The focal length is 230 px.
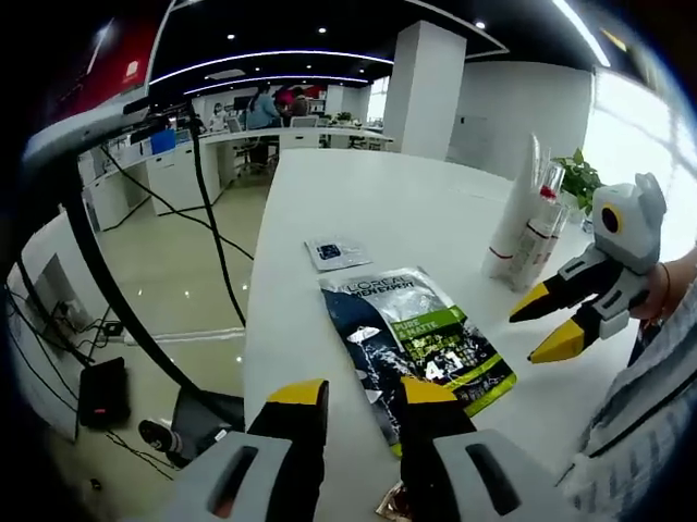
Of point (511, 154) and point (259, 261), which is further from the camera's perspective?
point (511, 154)

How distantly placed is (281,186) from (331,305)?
340 millimetres

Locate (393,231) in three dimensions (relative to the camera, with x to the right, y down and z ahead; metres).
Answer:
(0.049, -0.062, 0.316)

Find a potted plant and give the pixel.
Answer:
(578, 174)

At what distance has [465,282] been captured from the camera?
0.241 meters

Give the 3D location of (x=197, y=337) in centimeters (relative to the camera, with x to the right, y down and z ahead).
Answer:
(-76.7, 29.6, 87.2)

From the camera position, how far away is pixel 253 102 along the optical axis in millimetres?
2561

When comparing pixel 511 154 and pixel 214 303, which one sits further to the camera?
pixel 511 154

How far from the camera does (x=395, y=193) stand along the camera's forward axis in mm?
455

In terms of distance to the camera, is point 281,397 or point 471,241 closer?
point 281,397

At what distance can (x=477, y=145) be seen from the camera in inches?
94.10

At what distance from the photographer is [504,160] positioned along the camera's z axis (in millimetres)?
2100

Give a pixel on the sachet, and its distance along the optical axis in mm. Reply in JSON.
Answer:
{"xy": [416, 340], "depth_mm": 171}

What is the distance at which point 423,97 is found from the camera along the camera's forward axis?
72.49 inches

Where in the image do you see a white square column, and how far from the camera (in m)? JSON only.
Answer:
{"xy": [428, 92], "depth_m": 1.810}

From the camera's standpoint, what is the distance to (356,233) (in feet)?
0.976

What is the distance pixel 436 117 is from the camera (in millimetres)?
2014

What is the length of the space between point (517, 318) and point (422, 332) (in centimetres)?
9.6

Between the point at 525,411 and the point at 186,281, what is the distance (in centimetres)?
156.0

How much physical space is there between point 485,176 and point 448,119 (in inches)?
68.20

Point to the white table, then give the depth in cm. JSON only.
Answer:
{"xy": [403, 207], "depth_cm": 39.4}
